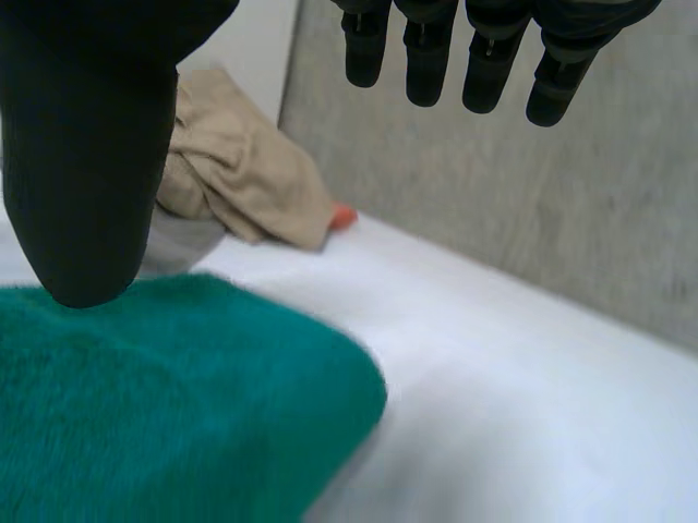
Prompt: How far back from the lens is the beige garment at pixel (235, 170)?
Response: 0.518 meters.

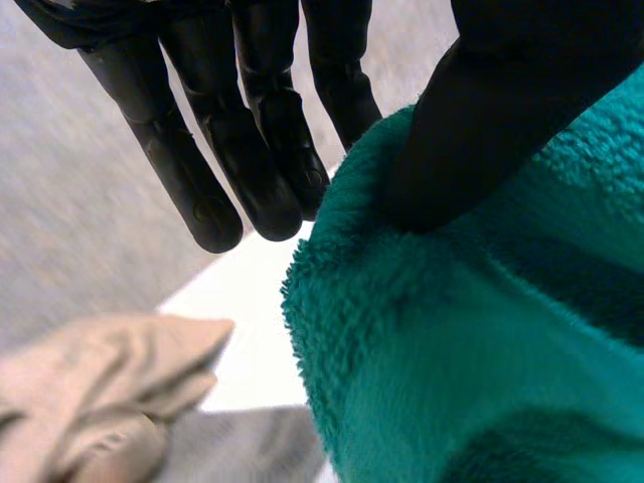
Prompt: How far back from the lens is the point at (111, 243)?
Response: 0.636 meters.

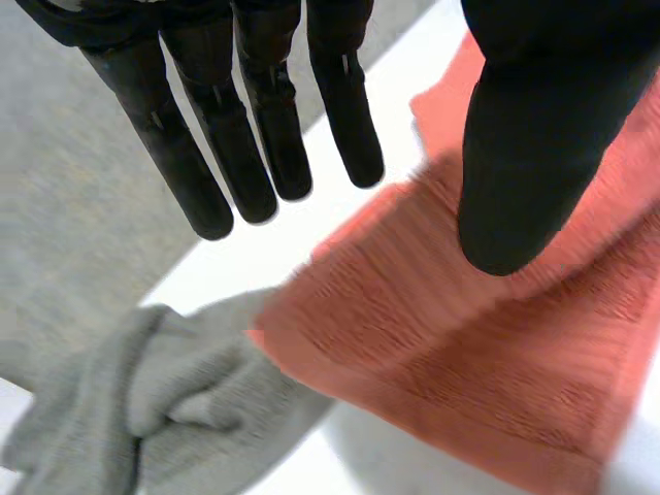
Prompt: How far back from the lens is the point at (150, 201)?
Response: 0.643 meters.

